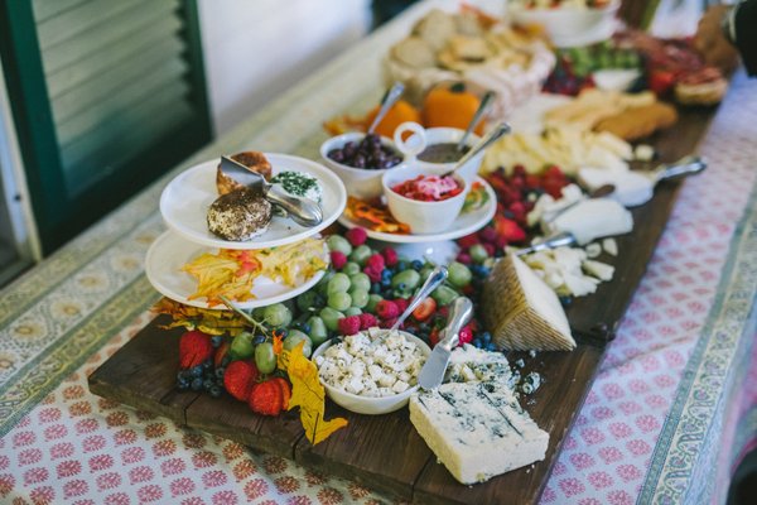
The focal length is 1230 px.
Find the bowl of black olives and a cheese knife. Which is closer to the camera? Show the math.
Bowl of black olives: at (360, 162), depth: about 147.0 cm
Cheese knife: at (274, 193), depth: about 129.4 cm
Depths: 129.4 < 147.0
Closer: cheese knife
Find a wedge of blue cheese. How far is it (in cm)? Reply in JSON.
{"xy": [477, 429], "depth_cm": 117.5}
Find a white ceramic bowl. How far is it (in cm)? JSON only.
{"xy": [370, 400], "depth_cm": 121.0}
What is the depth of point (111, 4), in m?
1.754
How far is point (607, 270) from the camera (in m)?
1.479
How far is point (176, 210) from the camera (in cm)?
130.1
